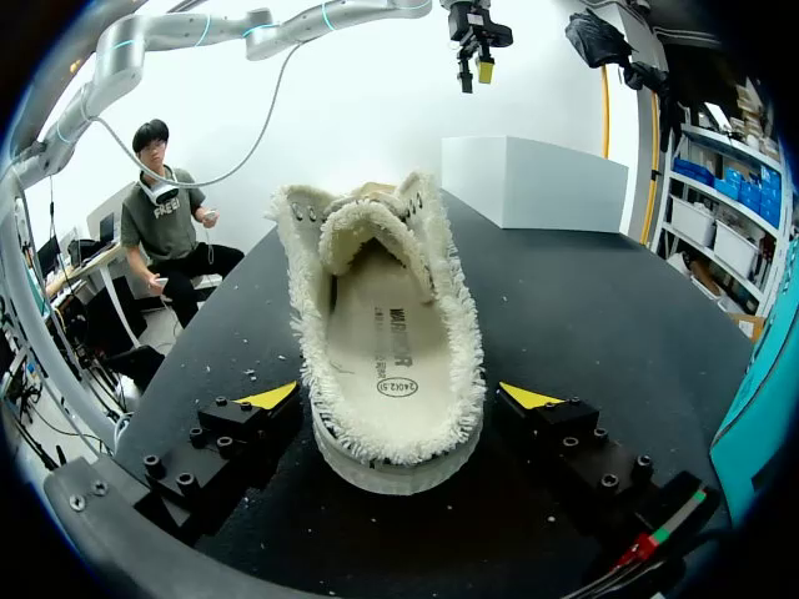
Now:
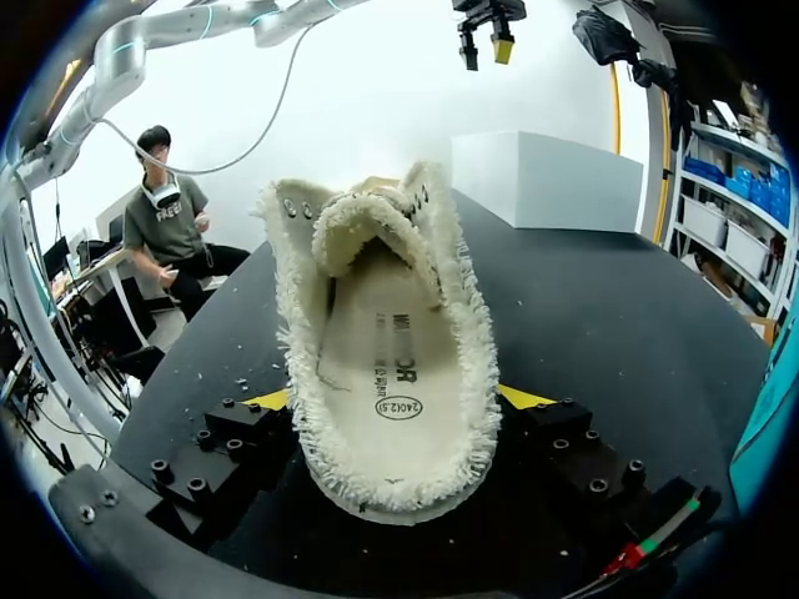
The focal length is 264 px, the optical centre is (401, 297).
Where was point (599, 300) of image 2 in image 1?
[582, 296]
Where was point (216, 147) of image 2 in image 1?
[209, 147]
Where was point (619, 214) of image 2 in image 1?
[605, 215]
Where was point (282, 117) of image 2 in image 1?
[275, 118]
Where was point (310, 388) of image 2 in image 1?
[323, 368]
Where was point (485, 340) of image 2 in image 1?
[471, 326]
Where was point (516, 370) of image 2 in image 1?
[502, 357]
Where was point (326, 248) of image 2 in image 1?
[331, 249]
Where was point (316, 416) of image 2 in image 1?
[329, 390]
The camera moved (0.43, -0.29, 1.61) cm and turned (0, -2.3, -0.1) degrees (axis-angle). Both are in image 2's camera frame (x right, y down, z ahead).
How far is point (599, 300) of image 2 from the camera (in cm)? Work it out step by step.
In image 1: (582, 296)
Lens distortion: too large to triangulate
Depth: about 18.4 cm
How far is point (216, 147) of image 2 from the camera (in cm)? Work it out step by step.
In image 1: (209, 147)
Lens distortion: too large to triangulate
Depth: about 115.4 cm
